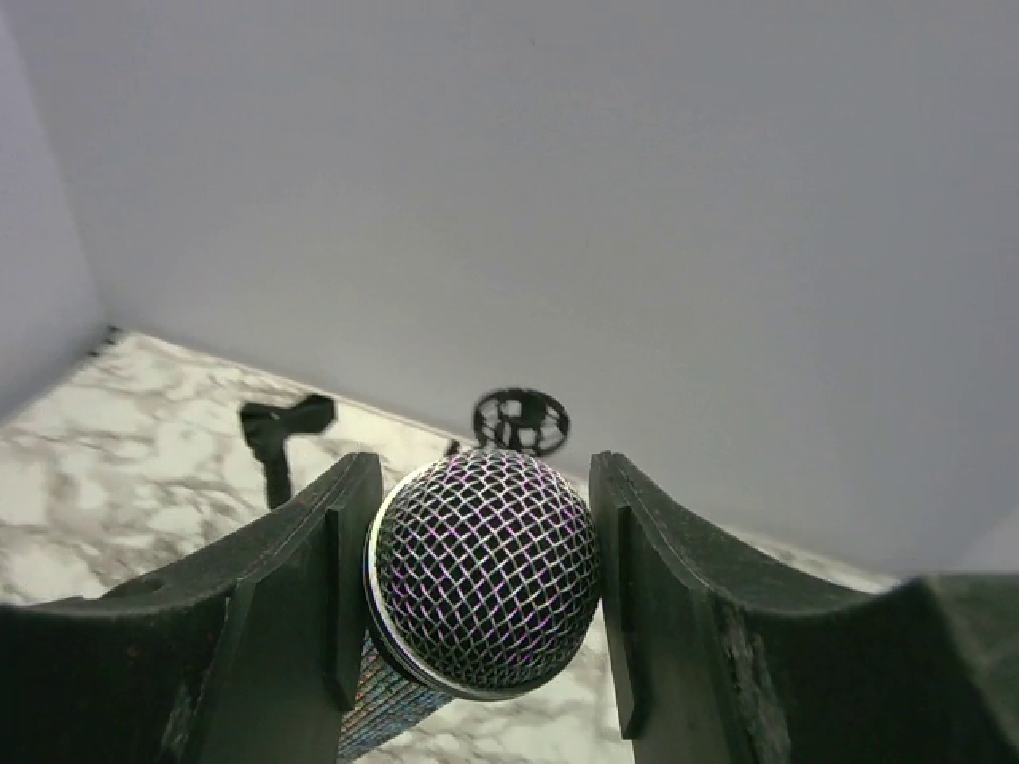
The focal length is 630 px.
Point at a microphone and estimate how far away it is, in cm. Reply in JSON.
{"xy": [483, 561], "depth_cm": 11.1}
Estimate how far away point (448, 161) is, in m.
0.64
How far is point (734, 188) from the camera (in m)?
0.57
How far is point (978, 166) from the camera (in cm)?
50.9
